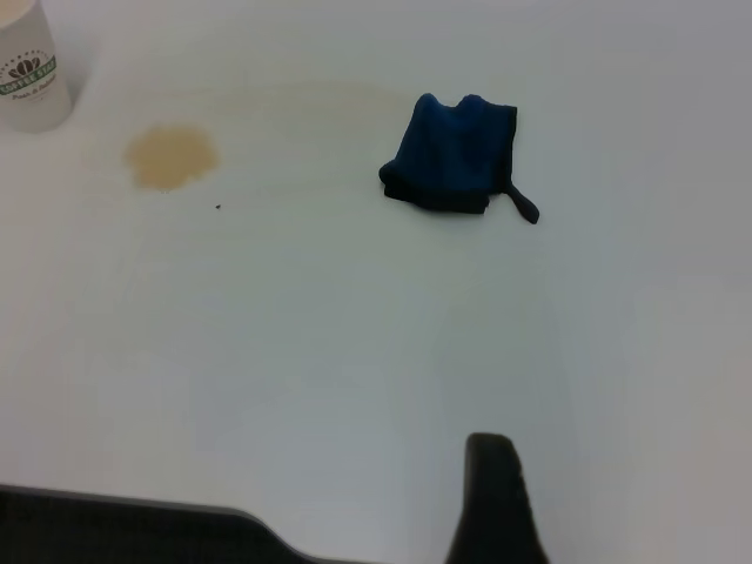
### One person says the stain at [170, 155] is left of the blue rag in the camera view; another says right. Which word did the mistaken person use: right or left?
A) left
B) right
B

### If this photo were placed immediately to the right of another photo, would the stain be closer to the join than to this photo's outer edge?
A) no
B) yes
B

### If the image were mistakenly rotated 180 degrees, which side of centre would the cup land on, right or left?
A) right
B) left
A

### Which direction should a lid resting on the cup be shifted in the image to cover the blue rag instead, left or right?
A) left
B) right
B

